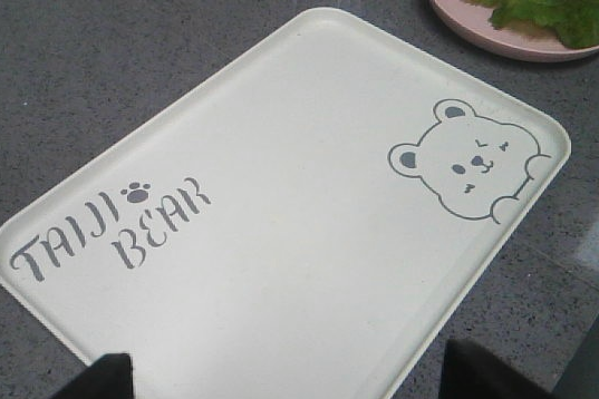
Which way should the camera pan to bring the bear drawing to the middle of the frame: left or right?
Right

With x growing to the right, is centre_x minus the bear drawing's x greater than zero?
No

